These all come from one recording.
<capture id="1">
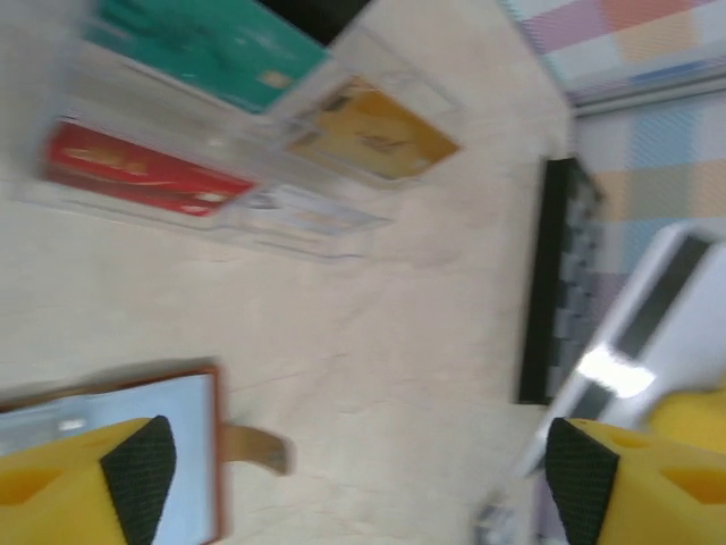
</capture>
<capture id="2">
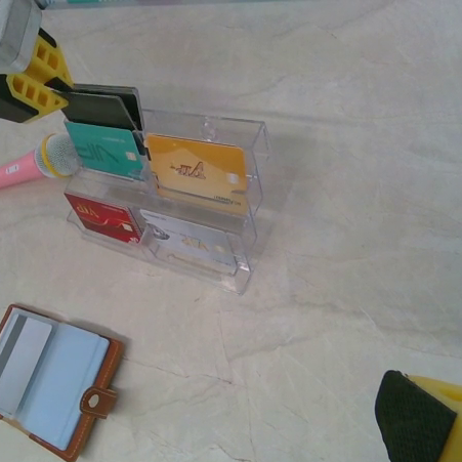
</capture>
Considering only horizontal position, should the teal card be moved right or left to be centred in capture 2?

right

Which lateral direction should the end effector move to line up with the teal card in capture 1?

left

